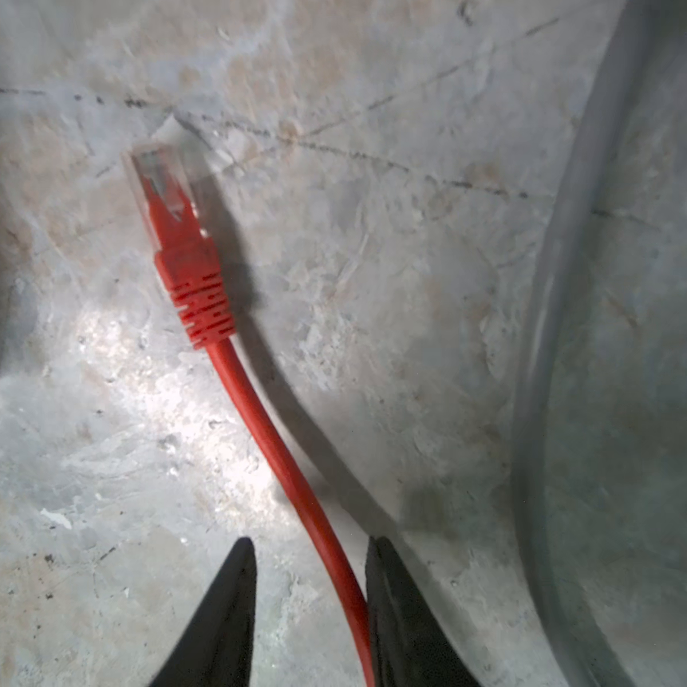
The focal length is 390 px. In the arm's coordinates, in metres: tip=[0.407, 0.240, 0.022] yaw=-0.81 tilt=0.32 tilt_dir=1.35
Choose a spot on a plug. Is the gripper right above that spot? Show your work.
Plug: at (173, 202)
Going straight down, the gripper lands at: (308, 546)
Error right in the image ≈ -0.032 m
Error up in the image ≈ 0.079 m
Image right, in the arm's axes = (cos(yaw), sin(yaw)) = (cos(-0.81), sin(-0.81)) = (0.689, -0.724)
Image up, in the arm's axes = (-sin(yaw), cos(yaw)) = (0.724, 0.689)
Move = error right × image right + error up × image up = -0.032 × (0.689, -0.724) + 0.079 × (0.724, 0.689) = (0.035, 0.078) m
Target = tip + move = (0.407, 0.240) + (0.035, 0.078) = (0.442, 0.318) m
Length of the move = √(0.035² + 0.078²) = 0.085 m
Lined up (within 0.02 m)? 0.085 ≥ 0.02, so no
